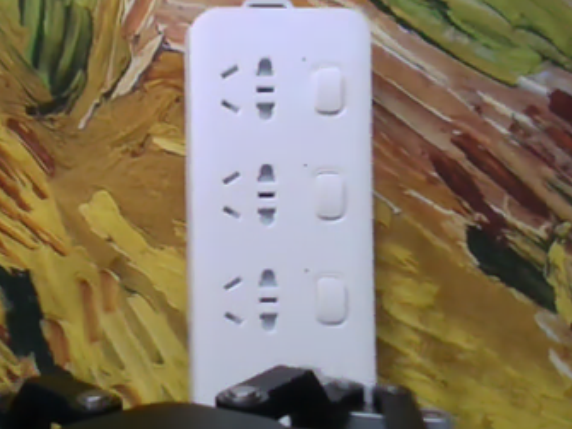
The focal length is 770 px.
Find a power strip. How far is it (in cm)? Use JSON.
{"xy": [277, 60], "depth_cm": 30.2}
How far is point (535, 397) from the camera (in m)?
0.346
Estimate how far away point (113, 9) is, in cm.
32.4
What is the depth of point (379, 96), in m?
0.335
